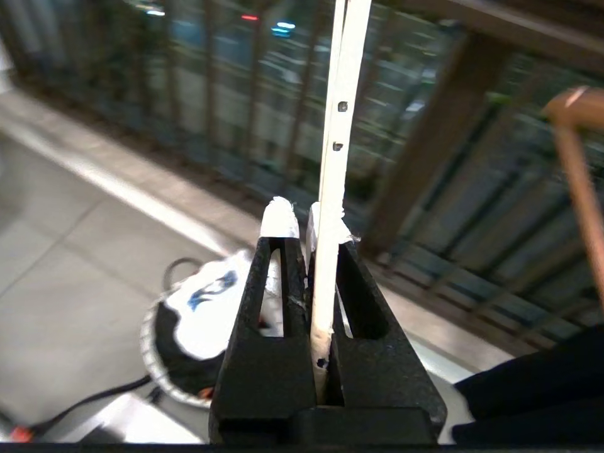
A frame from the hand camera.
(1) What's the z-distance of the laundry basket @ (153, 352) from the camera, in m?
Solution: 1.051 meters.
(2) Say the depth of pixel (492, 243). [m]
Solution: 0.996 meters.
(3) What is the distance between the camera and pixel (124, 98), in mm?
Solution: 1278 millimeters.
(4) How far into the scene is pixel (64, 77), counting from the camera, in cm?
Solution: 135.3 centimeters.
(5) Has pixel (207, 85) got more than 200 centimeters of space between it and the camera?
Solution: No.
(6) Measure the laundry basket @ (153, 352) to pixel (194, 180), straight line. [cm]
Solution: 58.3 centimeters.
